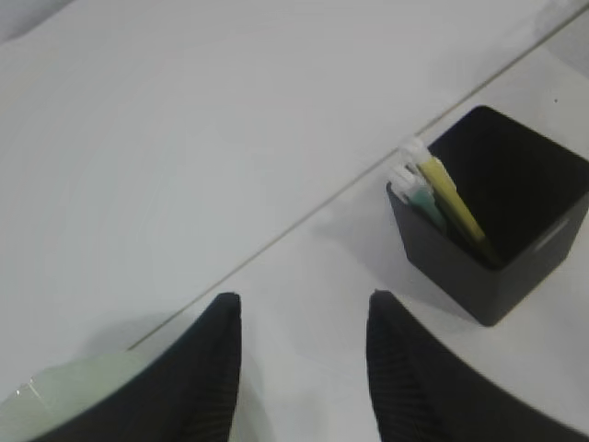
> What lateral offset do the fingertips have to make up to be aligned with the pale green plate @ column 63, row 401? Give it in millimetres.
158mm to the left
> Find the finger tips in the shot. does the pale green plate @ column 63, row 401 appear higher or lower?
lower
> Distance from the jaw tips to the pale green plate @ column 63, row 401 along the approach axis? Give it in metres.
0.137m
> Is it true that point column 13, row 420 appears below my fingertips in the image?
yes
